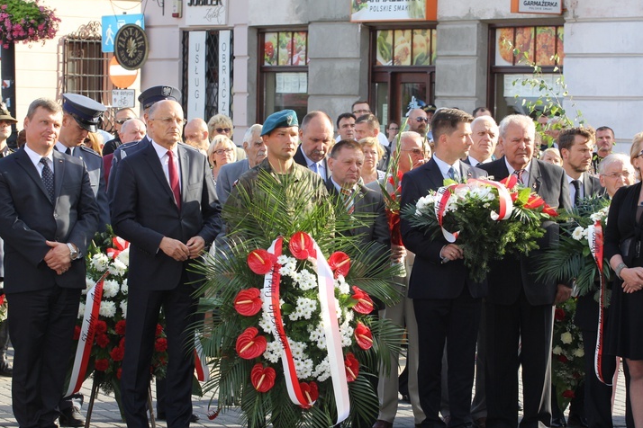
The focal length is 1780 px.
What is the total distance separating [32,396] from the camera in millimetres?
11343

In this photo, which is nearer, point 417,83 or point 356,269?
point 356,269

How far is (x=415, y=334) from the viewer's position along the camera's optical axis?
13243 millimetres

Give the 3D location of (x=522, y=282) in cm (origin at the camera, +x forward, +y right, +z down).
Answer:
(1227, 139, 47)

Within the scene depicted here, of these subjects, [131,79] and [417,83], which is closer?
[417,83]

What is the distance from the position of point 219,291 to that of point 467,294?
2.00m

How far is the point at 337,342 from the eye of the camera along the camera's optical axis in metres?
10.4

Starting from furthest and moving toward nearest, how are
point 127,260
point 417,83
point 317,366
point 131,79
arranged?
point 131,79
point 417,83
point 127,260
point 317,366

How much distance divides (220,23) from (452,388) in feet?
71.7

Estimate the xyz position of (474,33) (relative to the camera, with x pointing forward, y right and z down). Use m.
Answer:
(28.10, 2.41, -2.85)

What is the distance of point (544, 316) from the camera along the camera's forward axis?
490 inches

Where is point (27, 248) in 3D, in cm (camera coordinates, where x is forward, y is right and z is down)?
(1112, -183, 22)

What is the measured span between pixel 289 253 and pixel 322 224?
1.05 ft

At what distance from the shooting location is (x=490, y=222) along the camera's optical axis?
11.4 m

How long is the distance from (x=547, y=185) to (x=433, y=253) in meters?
1.33

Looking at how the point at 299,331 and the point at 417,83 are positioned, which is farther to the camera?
the point at 417,83

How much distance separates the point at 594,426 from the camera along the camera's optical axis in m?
11.9

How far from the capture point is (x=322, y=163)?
1408 centimetres

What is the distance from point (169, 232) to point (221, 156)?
18.9ft

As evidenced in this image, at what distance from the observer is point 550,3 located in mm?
26307

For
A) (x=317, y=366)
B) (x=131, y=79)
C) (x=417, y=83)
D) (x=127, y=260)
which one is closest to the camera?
(x=317, y=366)

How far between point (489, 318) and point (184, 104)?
21943 millimetres

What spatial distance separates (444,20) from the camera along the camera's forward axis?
93.7 feet
